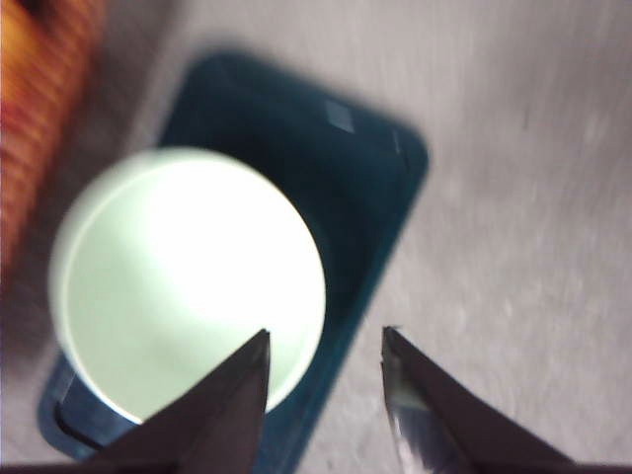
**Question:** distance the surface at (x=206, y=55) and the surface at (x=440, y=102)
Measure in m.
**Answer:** roughly 0.146 m

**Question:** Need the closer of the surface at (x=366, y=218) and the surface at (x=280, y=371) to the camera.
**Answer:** the surface at (x=280, y=371)

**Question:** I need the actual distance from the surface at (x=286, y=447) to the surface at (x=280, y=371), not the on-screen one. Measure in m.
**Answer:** roughly 0.076 m

